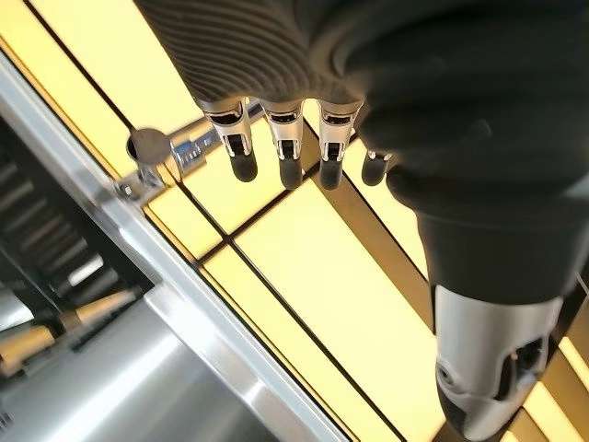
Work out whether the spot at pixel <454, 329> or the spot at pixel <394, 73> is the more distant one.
the spot at pixel <454, 329>
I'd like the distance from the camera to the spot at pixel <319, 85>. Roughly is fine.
around 75 mm
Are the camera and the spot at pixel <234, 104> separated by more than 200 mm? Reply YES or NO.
NO
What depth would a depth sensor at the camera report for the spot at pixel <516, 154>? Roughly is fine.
around 51 mm
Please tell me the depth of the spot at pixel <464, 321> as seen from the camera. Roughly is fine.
around 71 mm
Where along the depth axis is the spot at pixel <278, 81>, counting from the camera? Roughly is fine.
around 76 mm
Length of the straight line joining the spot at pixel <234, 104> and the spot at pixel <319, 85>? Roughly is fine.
around 43 mm
